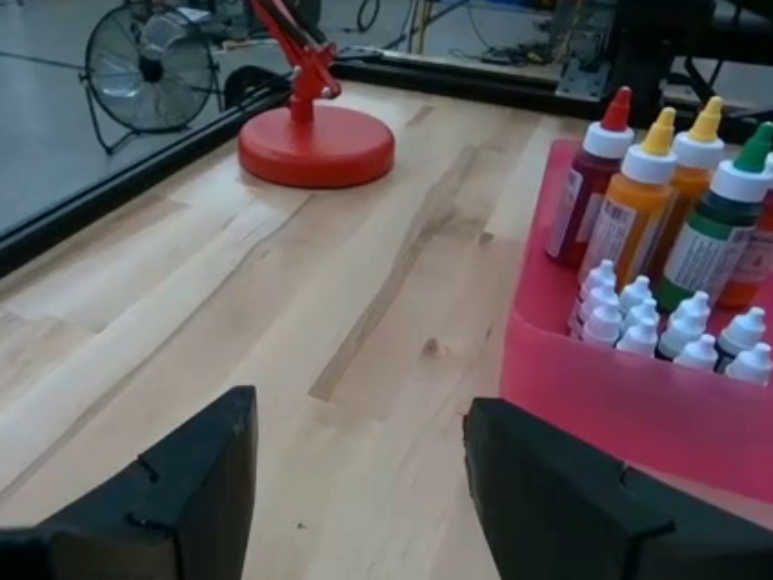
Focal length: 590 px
For the fingertips to be even with the small bottle near (610, 133), the arm must advance thirty-one centimetres.
To line the gripper up with the small bottle near (610, 133) in its own frame, it must move three centimetres up.
Measured sideways from the fingers, the position of the small bottle near (610, 133) is eighteen centimetres right.
